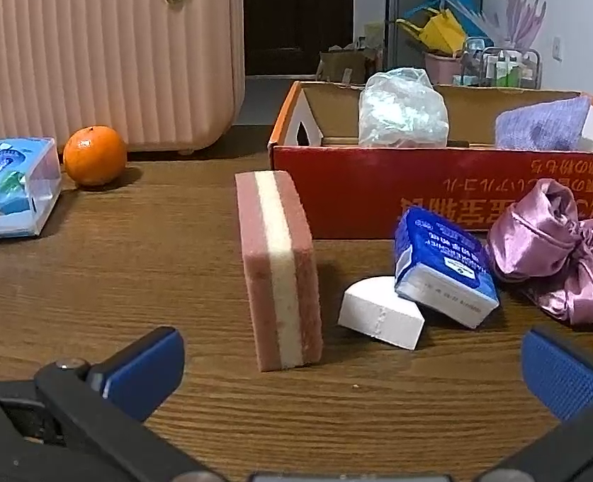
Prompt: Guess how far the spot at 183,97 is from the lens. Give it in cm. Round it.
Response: 51 centimetres

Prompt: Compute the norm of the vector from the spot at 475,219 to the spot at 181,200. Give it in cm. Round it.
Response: 24 centimetres

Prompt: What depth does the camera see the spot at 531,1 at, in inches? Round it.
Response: 75 inches

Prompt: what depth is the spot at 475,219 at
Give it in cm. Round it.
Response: 36 centimetres

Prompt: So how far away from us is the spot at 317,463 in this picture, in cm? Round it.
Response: 21 centimetres

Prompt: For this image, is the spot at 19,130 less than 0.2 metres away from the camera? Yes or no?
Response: no

